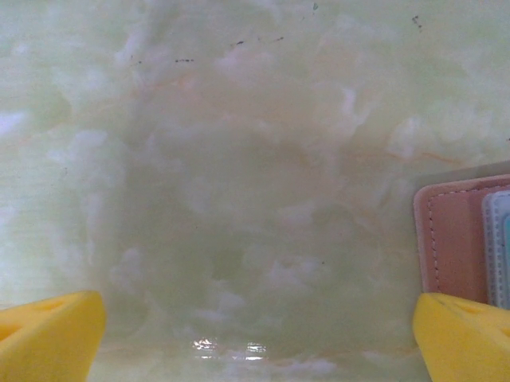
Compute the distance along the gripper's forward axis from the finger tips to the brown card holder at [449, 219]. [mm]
Approx. 8 millimetres.

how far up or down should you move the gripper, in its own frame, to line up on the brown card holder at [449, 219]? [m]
Up 0.020 metres.

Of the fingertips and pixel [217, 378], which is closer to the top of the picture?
The fingertips.

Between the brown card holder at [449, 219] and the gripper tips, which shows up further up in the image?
The brown card holder at [449, 219].

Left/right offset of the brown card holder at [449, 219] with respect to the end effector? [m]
Right 0.056 metres.

